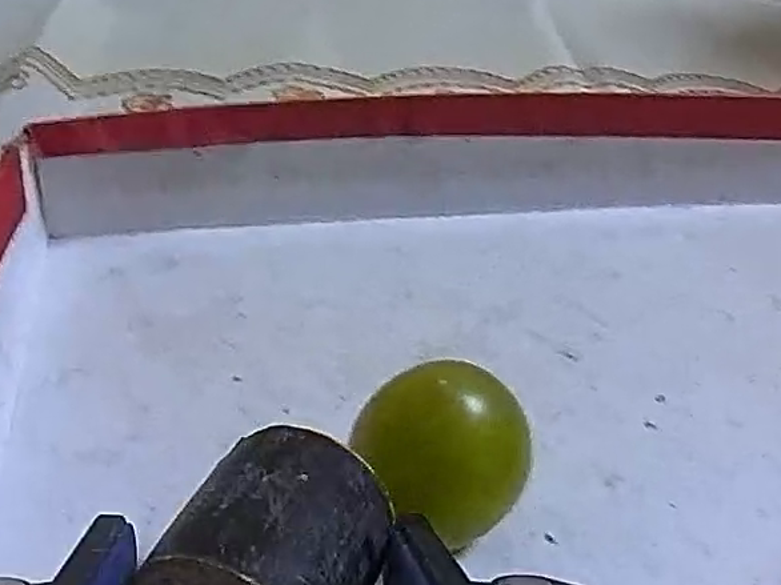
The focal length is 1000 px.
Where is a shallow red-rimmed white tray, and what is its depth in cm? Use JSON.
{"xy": [533, 116], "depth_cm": 25.8}
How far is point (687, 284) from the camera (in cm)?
24.1
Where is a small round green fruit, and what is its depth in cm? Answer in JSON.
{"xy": [441, 448], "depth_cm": 16.8}
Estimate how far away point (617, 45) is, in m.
0.372
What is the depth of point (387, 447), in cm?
17.2
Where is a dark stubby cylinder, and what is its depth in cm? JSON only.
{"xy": [269, 569], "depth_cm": 13.0}
